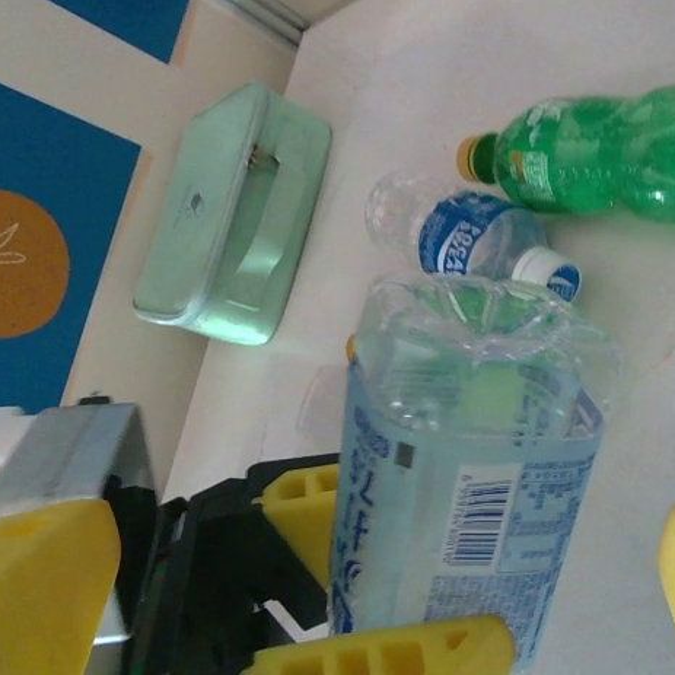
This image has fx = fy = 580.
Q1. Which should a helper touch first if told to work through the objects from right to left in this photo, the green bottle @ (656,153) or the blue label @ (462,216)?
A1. the green bottle

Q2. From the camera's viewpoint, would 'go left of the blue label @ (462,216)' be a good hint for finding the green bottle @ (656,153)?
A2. no

